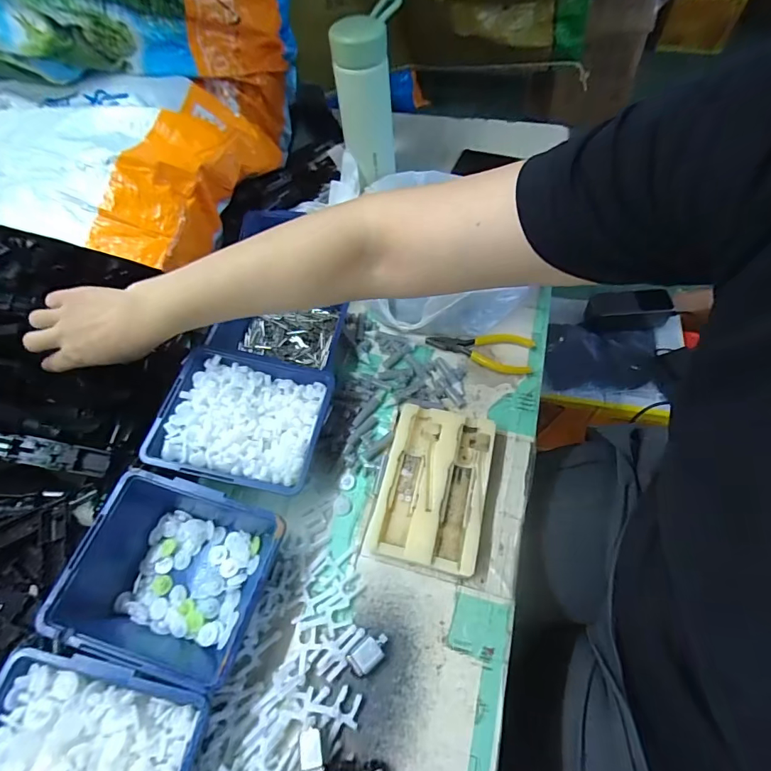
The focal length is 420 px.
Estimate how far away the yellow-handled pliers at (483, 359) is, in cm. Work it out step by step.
Edge pixels: (427, 337), (529, 350)
Real size across the view ≈ 11.2 cm
Size in the image = √((529 - 427)² + (350 - 337)²) = 103 px
Depth = focal length × real size / size in the image = 420 × 11.2 / 103 = 45.7 cm
